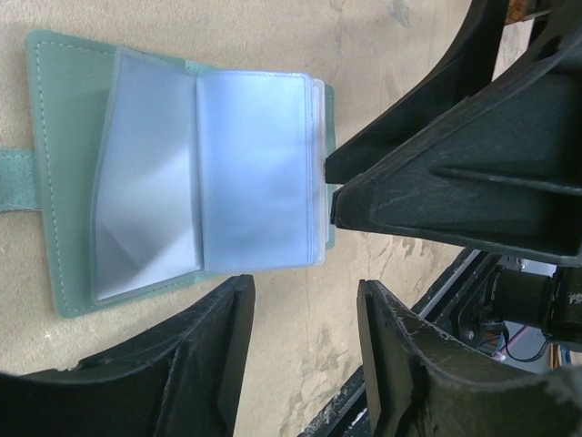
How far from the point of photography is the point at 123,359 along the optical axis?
75 millimetres

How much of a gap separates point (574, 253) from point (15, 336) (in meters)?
0.198

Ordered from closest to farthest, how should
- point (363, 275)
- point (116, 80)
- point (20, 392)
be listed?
point (20, 392) → point (116, 80) → point (363, 275)

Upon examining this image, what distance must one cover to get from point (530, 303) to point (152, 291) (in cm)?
40.7

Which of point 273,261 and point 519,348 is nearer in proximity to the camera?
point 273,261

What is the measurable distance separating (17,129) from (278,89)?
0.103m

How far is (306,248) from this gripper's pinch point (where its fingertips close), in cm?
5.0

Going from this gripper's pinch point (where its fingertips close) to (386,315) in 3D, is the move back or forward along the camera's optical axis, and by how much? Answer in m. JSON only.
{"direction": "back", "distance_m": 0.049}

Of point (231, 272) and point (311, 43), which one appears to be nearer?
point (231, 272)

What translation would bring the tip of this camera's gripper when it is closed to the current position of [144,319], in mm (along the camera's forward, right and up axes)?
(38, -73, -21)

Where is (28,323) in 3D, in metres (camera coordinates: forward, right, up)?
(0.156, -0.099, -0.040)

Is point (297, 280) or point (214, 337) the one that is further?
point (297, 280)

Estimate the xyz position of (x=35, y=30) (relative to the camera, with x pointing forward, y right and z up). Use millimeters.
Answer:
(149, -92, 68)

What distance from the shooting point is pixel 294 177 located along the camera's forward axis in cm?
19.1

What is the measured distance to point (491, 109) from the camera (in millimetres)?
116

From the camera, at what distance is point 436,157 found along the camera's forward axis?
0.123 meters

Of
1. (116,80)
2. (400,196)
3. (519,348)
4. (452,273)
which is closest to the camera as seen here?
(400,196)

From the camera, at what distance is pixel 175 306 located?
196mm

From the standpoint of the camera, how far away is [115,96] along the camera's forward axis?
16.5cm

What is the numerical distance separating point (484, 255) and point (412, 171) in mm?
372

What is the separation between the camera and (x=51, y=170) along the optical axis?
15.7cm

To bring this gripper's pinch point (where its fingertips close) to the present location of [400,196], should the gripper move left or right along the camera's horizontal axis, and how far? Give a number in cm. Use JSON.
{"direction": "right", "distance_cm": 3.1}

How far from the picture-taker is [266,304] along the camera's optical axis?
0.236m

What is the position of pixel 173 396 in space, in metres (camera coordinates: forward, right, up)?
(0.072, -0.021, -0.032)

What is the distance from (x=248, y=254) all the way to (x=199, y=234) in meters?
0.025

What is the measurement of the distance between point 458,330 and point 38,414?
0.429 metres

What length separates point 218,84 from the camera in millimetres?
185
